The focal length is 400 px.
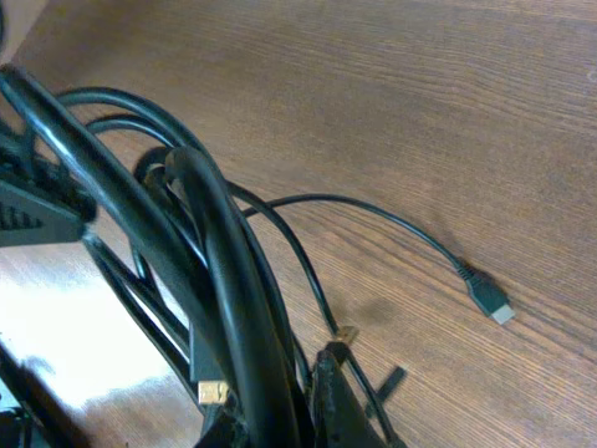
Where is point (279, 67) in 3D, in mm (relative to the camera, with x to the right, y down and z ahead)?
(-23, -186, 481)

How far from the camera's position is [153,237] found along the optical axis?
2.90 inches

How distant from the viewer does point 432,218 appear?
35.4 cm

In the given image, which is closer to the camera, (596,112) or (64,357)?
(596,112)

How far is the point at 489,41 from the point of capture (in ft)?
1.257

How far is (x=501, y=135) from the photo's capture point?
1.153 feet

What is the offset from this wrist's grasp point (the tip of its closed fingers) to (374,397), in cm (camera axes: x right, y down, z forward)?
(5.9, 9.9, 21.6)

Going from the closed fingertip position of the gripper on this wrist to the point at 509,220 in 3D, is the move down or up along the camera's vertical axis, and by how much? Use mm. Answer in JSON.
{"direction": "up", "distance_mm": 37}

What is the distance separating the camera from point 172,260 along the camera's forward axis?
7.3cm

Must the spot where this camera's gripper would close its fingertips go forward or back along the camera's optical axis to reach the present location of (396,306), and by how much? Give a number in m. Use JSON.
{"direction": "forward", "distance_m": 0.249}

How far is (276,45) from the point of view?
0.494m

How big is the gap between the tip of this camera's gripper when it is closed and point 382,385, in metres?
0.262

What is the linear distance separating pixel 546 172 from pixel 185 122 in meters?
0.404

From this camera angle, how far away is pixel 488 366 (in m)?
0.303

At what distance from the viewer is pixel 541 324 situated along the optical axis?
0.297 m

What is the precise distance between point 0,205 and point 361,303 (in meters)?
0.273

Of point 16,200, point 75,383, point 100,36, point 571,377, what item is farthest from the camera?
point 100,36

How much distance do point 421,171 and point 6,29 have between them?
80.7 centimetres

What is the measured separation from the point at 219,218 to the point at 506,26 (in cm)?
41.7

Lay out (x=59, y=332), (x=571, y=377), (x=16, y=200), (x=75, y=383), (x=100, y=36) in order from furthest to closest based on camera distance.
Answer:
1. (x=100, y=36)
2. (x=59, y=332)
3. (x=75, y=383)
4. (x=571, y=377)
5. (x=16, y=200)

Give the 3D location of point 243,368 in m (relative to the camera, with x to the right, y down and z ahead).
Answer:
(-0.009, 0.023, 0.065)

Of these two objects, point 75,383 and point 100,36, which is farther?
point 100,36

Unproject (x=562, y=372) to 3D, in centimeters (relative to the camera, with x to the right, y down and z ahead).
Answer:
(18.8, 10.6, 28.3)

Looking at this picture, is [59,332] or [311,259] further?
[59,332]

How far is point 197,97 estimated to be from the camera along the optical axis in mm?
522

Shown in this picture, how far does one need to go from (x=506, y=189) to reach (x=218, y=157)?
12.07 inches

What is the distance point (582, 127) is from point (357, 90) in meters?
0.207
